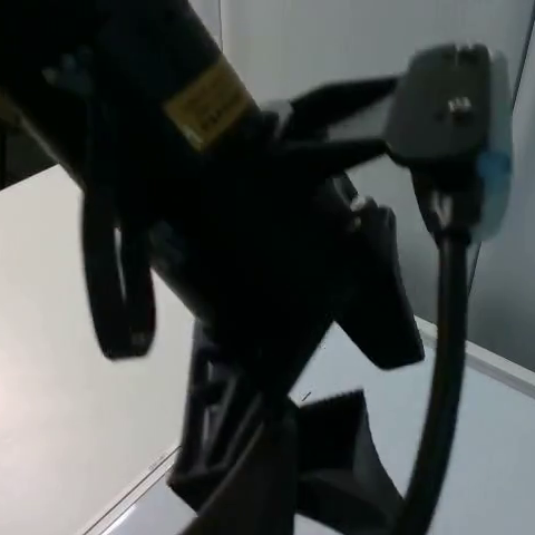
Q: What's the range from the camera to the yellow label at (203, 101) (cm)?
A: 16.9 centimetres
